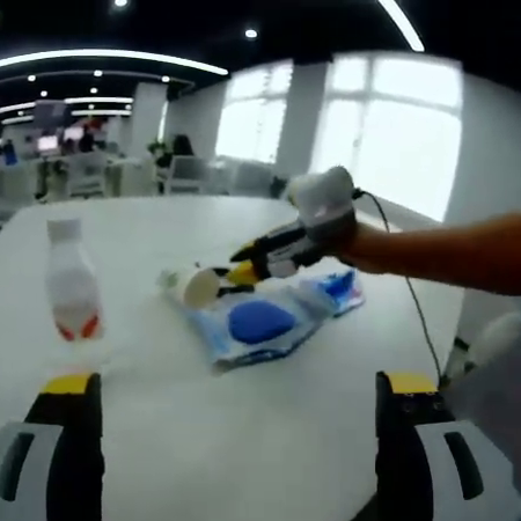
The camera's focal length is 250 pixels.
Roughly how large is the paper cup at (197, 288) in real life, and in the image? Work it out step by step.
Actual size ~ 8.6 cm
Edge pixels: (163, 288), (219, 288)
Size in the image = 219 - 163 = 56 px
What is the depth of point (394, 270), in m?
0.261
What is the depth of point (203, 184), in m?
2.864
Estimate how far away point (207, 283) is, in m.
0.361
